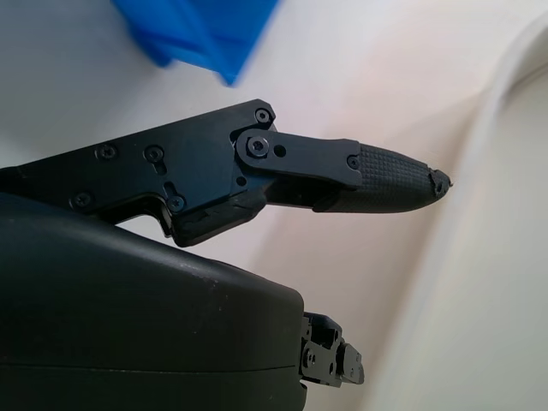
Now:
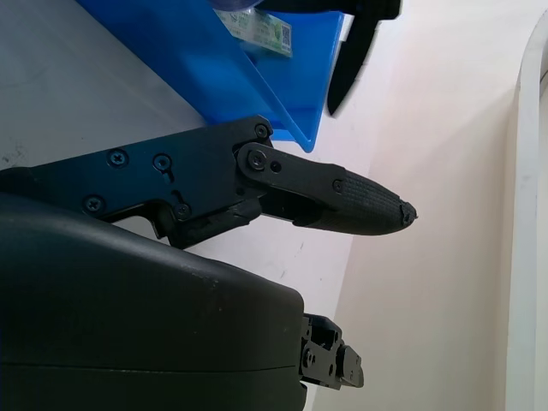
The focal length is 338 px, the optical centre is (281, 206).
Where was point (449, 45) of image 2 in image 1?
[426, 31]
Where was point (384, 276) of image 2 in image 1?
[304, 238]
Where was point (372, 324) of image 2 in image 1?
[283, 279]
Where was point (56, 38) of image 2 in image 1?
out of view
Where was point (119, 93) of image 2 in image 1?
out of view
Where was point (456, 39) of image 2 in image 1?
[434, 27]
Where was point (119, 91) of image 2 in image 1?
out of view
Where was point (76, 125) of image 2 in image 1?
out of view
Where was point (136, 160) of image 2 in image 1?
on the gripper
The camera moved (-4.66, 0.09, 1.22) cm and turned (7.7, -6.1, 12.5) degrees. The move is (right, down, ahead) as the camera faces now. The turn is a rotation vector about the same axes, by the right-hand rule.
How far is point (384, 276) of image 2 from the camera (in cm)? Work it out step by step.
In image 1: (304, 238)
Lens distortion: small
With the camera's turn undone = (304, 238) rotated by (-7.7, 6.1, -12.5) degrees = (353, 275)
Disparity in x = 353 - 384 = -31 px
Pixels from centre = 353 - 281 = 72 px
Depth = (focal length × move right - pixels from centre × move ahead) / disparity = (338 × (-4.66) - 72 × 1.22) / (-31) = (-1575.08 - 87.84) / (-31) = -1662.92 / (-31) = 53.6 cm
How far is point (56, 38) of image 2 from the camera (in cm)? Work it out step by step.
In image 1: out of view, so can't triangulate
Estimated depth ≈ 16.0 cm
